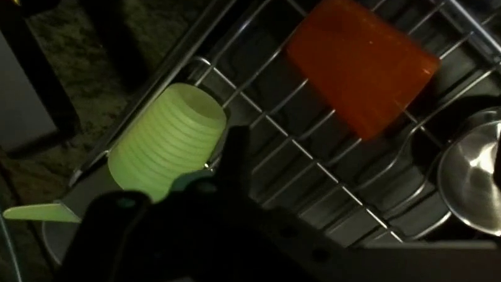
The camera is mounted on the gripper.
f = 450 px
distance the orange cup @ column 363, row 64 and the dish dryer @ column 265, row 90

I get 12.7 cm.

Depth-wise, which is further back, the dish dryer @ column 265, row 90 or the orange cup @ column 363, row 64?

The dish dryer.

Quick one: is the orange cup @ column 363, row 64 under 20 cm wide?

yes

